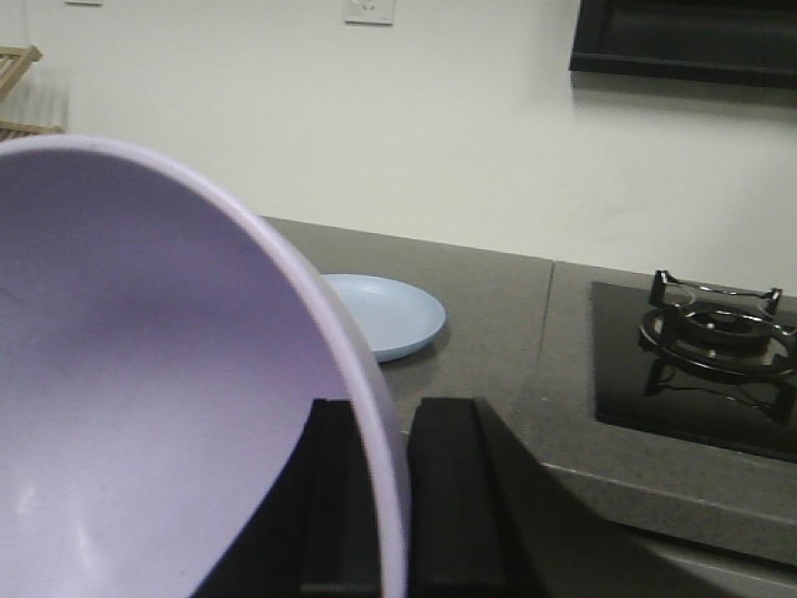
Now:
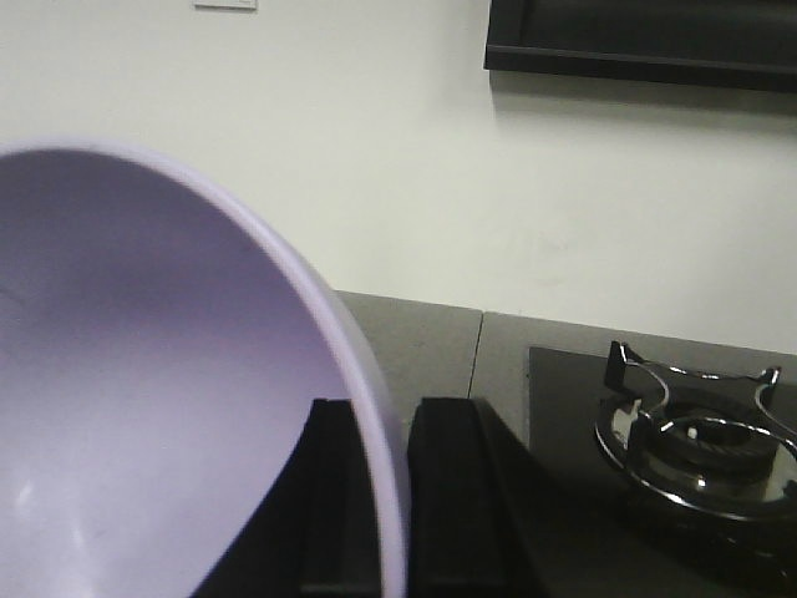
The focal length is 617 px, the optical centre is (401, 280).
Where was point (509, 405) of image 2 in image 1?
[578, 312]
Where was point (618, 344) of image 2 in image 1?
[660, 272]
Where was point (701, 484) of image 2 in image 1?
[713, 354]
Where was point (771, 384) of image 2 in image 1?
[772, 299]
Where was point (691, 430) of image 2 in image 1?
[710, 324]
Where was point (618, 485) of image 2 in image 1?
[655, 354]
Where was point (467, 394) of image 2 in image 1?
[547, 304]
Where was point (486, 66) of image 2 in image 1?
[570, 68]
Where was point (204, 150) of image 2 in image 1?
[345, 128]
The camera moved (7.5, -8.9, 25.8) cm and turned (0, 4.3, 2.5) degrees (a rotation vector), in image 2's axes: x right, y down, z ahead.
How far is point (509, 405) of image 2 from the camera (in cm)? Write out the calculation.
In image 1: (578, 312)
Lens distortion: small
Corrected for the turn = (578, 312) rotated by (0, -4.3, -2.5) degrees = (530, 305)
Disparity in y = 305 - 405 = -100 px
Pixels from centre = 305 - 280 = 25 px
Depth = (focal length × move down - pixels from centre × move ahead) / disparity = (617 × (-8.9) - 25 × 25.8) / (-100) = (-5491.3 - 645) / (-100) = -6136.3 / (-100) = 61.4 cm
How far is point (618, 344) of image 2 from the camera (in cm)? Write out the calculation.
In image 1: (660, 272)
Lens distortion: small
Corrected for the turn = (660, 272) rotated by (0, -4.3, -2.5) degrees = (607, 262)
Disparity in y = 262 - 344 = -82 px
Pixels from centre = 262 - 280 = -18 px
Depth = (focal length × move down - pixels from centre × move ahead) / disparity = (617 × (-8.9) - (-18) × 25.8) / (-82) = (-5491.3 - (-464.4)) / (-82) = -5026.9 / (-82) = 61.3 cm
